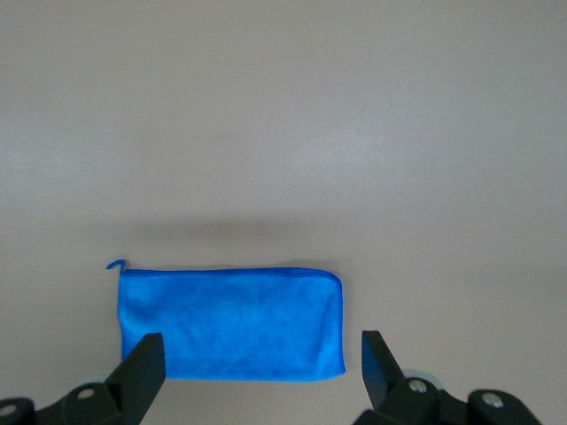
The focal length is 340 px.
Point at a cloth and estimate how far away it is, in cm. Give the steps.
Position in the image: (239, 323)
Edges: (118, 318), (341, 327)
Span in pixels = sqrt((341 - 118)^2 + (327 - 318)^2) = 223 px
True span ≈ 29.1 cm
Depth = focal length * true span / span in pixels = 340 * 29.1 / 223 = 44.4 cm
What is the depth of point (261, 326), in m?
0.45
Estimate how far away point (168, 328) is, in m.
0.45
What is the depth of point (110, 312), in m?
0.46
